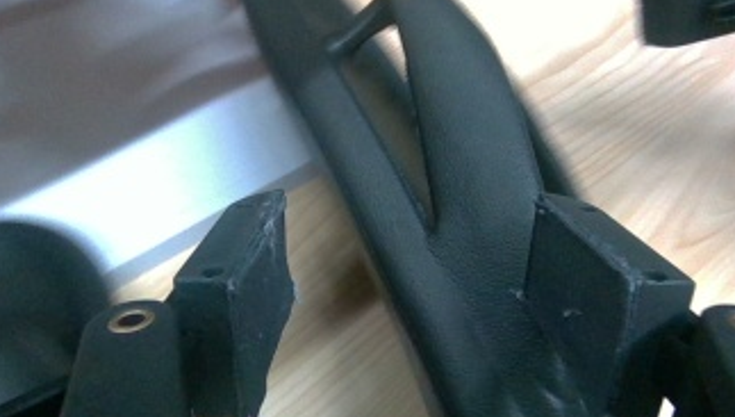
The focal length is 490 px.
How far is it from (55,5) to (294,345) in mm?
262

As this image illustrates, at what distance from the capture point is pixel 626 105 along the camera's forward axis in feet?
0.913

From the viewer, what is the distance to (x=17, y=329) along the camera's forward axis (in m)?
0.173

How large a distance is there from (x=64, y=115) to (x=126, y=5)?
9.4cm

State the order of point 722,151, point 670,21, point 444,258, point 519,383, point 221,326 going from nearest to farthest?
point 221,326 → point 519,383 → point 444,258 → point 670,21 → point 722,151

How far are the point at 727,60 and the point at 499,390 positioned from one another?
313mm

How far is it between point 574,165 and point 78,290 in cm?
23.1

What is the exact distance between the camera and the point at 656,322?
7.2 centimetres

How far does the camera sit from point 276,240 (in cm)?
9.3

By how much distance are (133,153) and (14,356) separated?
10.3 centimetres

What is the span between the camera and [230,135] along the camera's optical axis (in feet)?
0.792

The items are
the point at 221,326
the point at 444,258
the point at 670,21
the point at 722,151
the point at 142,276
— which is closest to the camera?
the point at 221,326

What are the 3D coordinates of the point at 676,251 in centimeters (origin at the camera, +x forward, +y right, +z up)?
(22.2, 14.0, -2.0)

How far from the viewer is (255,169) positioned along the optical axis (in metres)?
0.230

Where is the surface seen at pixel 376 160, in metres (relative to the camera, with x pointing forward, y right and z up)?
(0.140, 0.003, 0.013)

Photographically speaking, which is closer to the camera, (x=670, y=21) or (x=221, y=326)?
(x=221, y=326)

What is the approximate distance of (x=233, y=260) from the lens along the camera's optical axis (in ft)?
0.254

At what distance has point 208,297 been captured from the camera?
0.236 feet

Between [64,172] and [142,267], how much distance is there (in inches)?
2.57

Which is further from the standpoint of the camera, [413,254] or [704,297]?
[704,297]

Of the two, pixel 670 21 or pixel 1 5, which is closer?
pixel 670 21

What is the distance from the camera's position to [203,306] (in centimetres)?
7.2

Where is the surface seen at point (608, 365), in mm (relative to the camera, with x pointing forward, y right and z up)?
(76, 37, -24)
